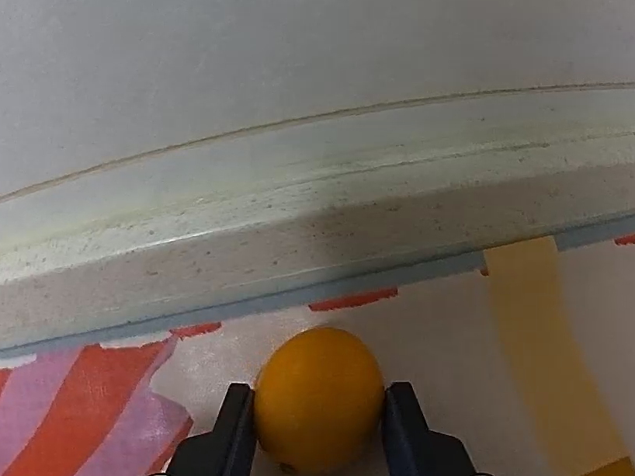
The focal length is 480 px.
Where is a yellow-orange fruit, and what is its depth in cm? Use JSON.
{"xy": [318, 399], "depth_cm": 10.7}
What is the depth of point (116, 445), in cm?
13.0
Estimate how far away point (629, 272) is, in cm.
14.1
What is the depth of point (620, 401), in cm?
12.1
